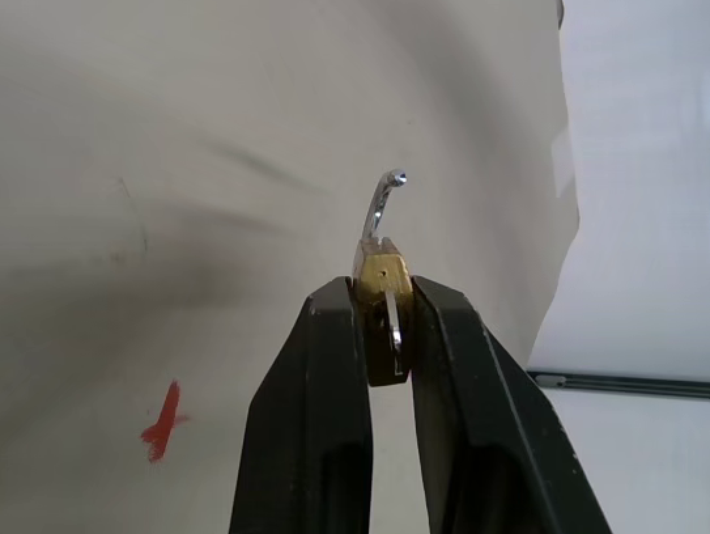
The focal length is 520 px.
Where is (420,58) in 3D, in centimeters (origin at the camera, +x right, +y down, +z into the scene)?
(3.0, -9.5, 23.5)

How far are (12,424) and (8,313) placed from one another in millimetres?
17

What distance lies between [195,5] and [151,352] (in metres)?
0.081

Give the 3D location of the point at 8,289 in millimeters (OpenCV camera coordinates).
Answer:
(-55, 4, 79)

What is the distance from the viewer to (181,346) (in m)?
0.108

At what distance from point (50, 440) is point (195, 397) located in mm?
32

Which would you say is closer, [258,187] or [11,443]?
[11,443]

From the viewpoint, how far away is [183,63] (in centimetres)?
11.5

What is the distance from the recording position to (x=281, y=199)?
0.465 feet

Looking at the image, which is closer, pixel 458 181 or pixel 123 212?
pixel 123 212

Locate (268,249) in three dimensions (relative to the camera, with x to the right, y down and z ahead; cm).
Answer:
(-2.3, -0.5, 13.6)

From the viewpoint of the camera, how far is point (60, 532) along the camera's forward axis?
83mm

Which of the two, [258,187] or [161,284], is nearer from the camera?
[161,284]

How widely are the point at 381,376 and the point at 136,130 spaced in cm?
6.9

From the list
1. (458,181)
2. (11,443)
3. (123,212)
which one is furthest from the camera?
(458,181)

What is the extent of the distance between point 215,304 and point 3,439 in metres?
0.050

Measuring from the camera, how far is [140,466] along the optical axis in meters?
0.098

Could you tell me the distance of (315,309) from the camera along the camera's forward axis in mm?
82

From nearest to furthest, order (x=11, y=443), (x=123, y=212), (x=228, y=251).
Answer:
1. (x=11, y=443)
2. (x=123, y=212)
3. (x=228, y=251)

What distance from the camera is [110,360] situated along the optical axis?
0.309ft

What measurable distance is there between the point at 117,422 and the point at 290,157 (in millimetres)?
84

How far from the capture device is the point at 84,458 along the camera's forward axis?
0.088 meters

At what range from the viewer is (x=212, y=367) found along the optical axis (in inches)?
4.53
